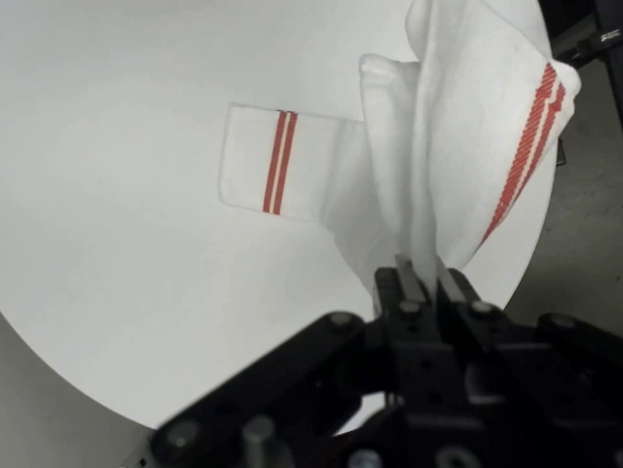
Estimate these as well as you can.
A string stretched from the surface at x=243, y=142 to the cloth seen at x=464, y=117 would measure 51.1 centimeters.
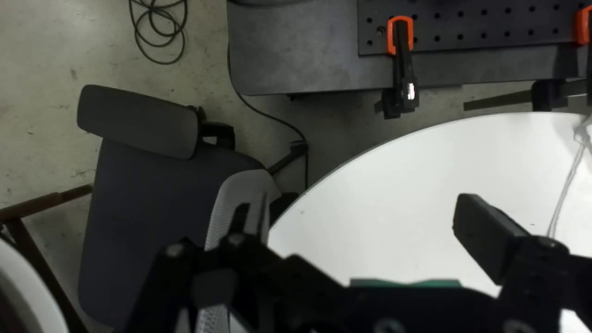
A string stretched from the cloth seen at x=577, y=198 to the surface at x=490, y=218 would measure 44.5 centimeters.
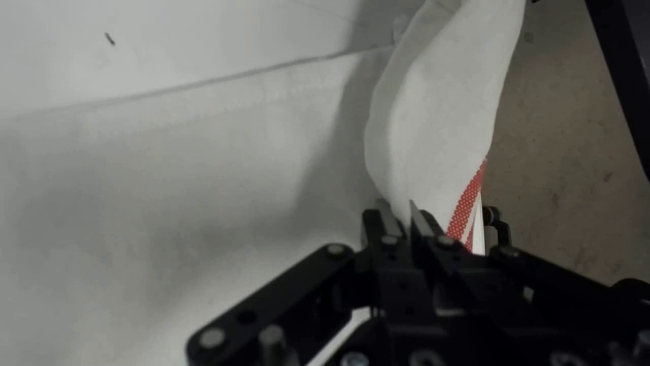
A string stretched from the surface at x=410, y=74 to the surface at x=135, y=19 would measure 11.5 centimeters.
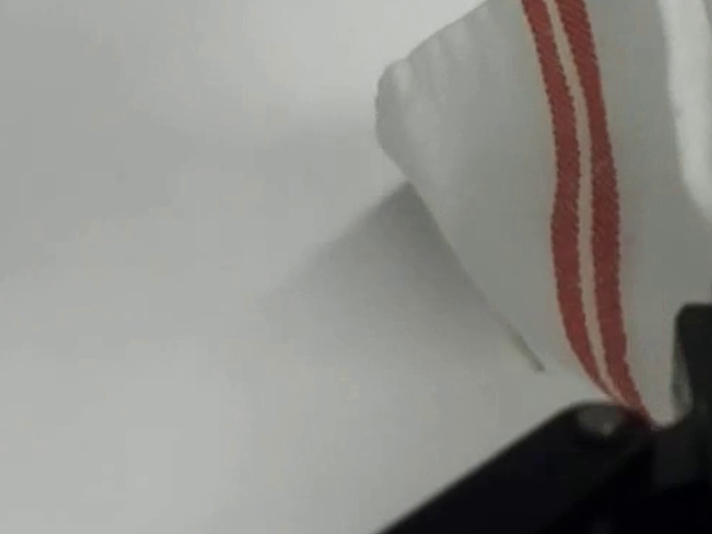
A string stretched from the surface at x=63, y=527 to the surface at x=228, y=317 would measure 12.0 centimeters.
